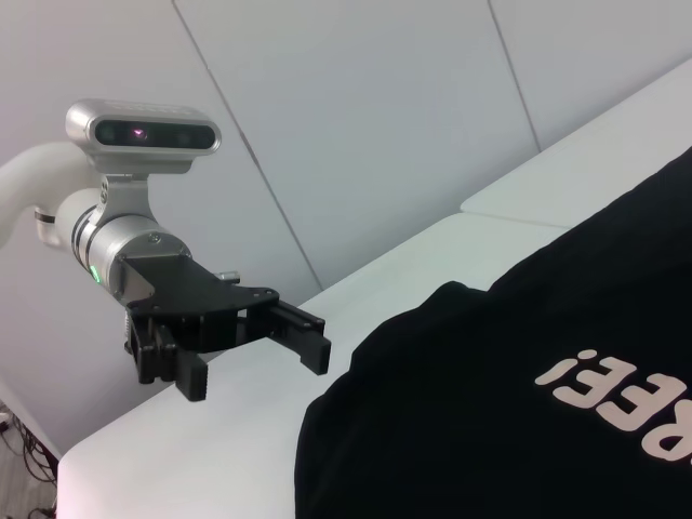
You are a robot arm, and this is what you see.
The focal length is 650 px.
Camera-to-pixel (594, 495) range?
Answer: 37.6 centimetres.
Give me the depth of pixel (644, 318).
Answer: 49.8 centimetres.
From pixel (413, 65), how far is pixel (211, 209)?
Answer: 33.2 centimetres.
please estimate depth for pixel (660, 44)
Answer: 100.6 centimetres.
